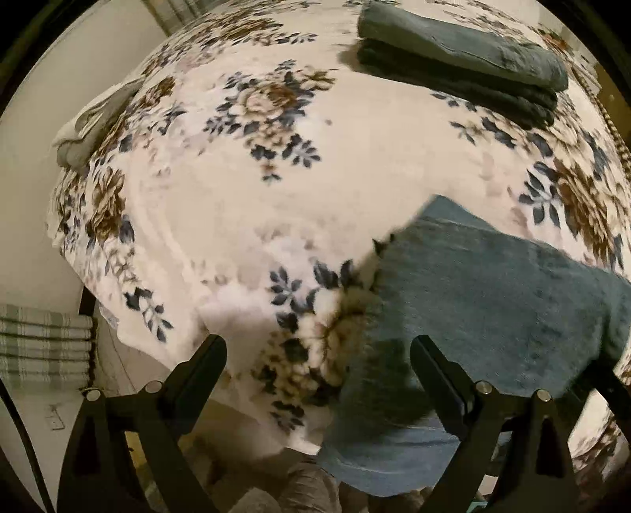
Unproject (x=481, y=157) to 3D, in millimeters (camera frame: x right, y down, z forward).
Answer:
(201, -132, 221)

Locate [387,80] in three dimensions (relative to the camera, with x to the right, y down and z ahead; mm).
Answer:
(108, -283, 277)

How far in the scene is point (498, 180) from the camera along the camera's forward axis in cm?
20.9

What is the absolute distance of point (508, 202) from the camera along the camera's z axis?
7.87 inches

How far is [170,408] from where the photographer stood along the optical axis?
56mm

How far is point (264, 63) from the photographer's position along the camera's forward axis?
0.35 m

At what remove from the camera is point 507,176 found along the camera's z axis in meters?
0.21

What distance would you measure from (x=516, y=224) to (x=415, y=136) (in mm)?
156

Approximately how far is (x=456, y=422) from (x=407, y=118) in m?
0.32

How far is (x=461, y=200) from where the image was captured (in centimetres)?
21.1

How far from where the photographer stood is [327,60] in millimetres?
320

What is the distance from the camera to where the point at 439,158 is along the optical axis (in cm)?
23.0

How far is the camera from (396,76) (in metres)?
0.27

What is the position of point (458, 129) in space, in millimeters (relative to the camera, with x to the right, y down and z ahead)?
(184, -177, 235)
